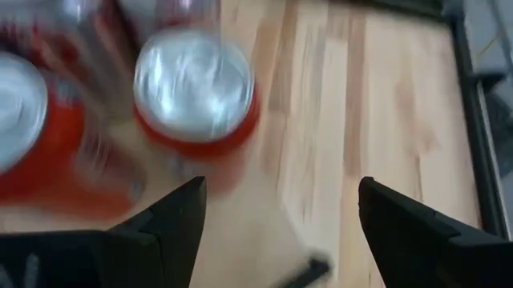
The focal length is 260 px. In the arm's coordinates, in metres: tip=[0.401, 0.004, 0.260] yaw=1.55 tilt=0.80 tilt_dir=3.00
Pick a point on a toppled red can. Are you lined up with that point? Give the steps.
Toppled red can: at (68, 173)
Where the gripper would land, going straight down: (255, 225)
Error right in the picture ≈ -0.098 m
Error up in the picture ≈ 0.009 m
Picture right, in the arm's axes = (cos(yaw), sin(yaw)) = (cos(1.55), sin(1.55)) = (0.021, 1.000)
Picture up, in the arm's axes = (-sin(yaw), cos(yaw)) = (-1.000, 0.021)
Move = error right × picture right + error up × picture up = -0.098 × (0.021, 1.000) + 0.009 × (-1.000, 0.021) = (-0.011, -0.098) m
Target = tip + move = (0.401, 0.004) + (-0.011, -0.098) = (0.390, -0.094) m
Distance to move = √((-0.011)² + (-0.098)²) = 0.099 m
Lined up (within 0.02 m)? 0.099 ≥ 0.02, so no
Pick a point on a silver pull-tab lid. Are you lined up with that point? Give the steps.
Silver pull-tab lid: at (24, 94)
Where the gripper would land, going straight down: (255, 225)
Error right in the picture ≈ -0.107 m
Error up in the picture ≈ 0.032 m
Picture right, in the arm's axes = (cos(yaw), sin(yaw)) = (cos(1.55), sin(1.55)) = (0.021, 1.000)
Picture up, in the arm's axes = (-sin(yaw), cos(yaw)) = (-1.000, 0.021)
Move = error right × picture right + error up × picture up = -0.107 × (0.021, 1.000) + 0.032 × (-1.000, 0.021) = (-0.034, -0.106) m
Target = tip + move = (0.401, 0.004) + (-0.034, -0.106) = (0.367, -0.102) m
Distance to move = √((-0.034)² + (-0.106)²) = 0.111 m
Lined up (within 0.02 m)? 0.111 ≥ 0.02, so no
